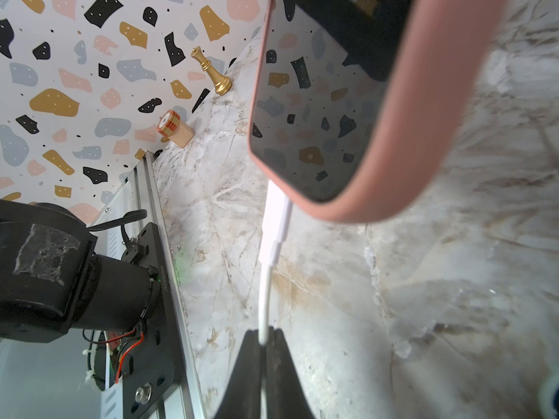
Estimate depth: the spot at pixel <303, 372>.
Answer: 5.7 in
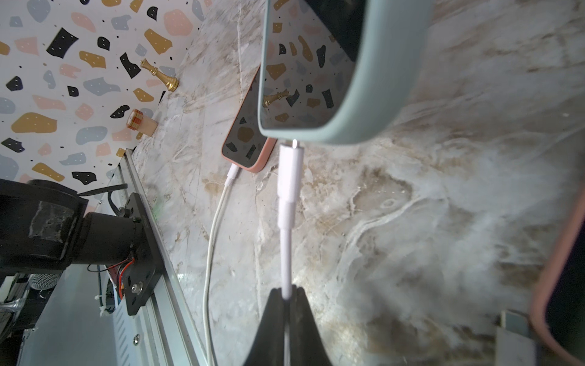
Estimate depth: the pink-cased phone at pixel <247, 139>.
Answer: 8.5 in
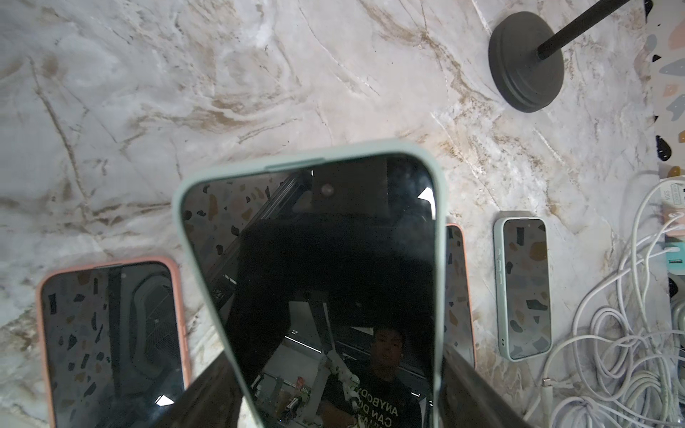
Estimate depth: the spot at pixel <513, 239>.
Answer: 10.6 in
